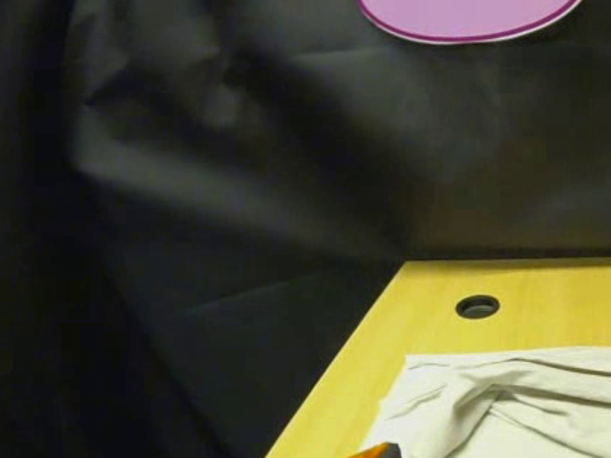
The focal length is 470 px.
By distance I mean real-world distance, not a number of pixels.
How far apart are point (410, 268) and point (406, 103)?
0.943 feet

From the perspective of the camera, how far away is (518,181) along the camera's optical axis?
521 millimetres

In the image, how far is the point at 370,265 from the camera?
0.671m

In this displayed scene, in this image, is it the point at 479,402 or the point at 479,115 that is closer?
the point at 479,402

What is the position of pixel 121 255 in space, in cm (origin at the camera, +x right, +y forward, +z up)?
(-30.0, 70.0, -3.9)

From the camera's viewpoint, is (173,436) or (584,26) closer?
(584,26)

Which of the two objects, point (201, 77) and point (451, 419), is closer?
point (451, 419)

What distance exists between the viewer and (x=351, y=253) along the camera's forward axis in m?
0.664

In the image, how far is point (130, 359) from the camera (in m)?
0.643

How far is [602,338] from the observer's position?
0.392 metres

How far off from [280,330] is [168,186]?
29.2cm

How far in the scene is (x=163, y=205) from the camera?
0.658 meters

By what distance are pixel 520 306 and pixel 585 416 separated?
22.2 cm

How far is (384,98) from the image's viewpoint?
1.741ft

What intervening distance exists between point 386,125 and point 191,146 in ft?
0.877

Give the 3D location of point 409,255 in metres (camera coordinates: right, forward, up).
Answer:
(0.150, 0.661, -0.043)

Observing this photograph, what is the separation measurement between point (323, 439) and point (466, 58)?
467 mm

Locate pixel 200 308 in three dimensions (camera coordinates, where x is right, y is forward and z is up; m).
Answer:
(-0.171, 0.707, -0.131)

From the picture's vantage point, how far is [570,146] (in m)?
0.468

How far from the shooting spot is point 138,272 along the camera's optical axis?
696 mm

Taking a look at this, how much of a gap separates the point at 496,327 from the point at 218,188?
0.415m
